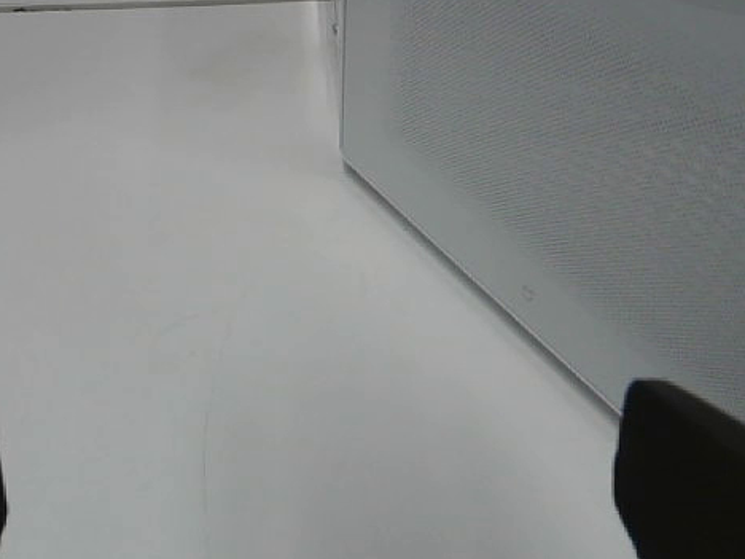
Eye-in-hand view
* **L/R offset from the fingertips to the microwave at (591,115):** 123 millimetres right.
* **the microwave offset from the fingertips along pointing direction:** 238 millimetres.
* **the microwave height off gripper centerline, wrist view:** 22 millimetres up.
